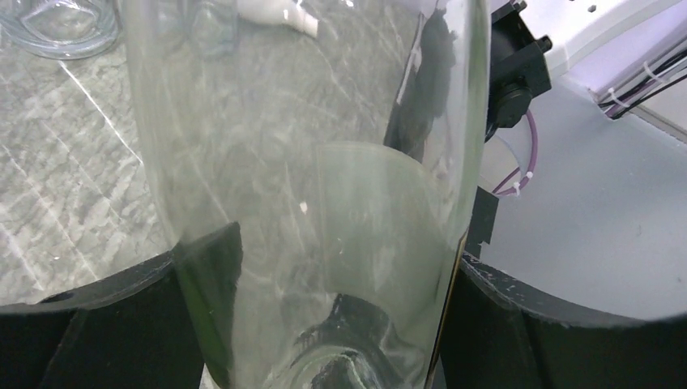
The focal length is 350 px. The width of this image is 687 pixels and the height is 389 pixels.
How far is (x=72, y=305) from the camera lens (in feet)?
0.229

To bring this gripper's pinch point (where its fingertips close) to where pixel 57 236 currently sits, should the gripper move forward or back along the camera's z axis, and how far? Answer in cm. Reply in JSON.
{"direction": "forward", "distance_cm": 11.1}

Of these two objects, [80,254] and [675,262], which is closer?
[80,254]

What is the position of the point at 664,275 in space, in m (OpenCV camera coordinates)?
(0.400, 0.097, 0.430)

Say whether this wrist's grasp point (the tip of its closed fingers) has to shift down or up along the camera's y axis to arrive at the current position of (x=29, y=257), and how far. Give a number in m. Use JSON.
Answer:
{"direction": "down", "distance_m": 0.026}

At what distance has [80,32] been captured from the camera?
35.2cm

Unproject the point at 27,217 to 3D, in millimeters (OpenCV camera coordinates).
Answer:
(-237, 16, 260)

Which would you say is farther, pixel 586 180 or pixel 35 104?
pixel 586 180

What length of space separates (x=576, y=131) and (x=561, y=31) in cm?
29.2

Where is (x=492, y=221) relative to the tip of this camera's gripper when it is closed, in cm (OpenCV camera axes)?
(17.3, 1.0, 23.8)

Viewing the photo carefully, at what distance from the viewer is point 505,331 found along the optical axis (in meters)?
0.076

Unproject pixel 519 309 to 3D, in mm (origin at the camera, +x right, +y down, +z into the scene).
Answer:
(36, 23, 71)

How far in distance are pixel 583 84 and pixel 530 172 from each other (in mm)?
272

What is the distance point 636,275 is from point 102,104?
61.0 cm

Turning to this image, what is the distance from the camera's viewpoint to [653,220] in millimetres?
476

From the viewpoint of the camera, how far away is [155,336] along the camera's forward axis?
88mm

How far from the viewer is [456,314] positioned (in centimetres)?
10.7

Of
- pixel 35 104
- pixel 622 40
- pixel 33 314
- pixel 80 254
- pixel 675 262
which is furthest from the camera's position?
pixel 622 40

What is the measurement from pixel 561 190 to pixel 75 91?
552mm

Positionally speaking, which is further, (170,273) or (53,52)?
(53,52)

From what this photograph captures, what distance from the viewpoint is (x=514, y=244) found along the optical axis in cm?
38.1

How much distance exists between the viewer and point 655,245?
1.482 ft

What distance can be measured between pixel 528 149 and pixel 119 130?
47.9 cm

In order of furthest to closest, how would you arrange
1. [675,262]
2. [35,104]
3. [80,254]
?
[675,262]
[35,104]
[80,254]

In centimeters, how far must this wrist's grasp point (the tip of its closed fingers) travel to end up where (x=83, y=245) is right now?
22.2

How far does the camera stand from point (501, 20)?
1.008 feet

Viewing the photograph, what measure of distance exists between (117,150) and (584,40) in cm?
41.0
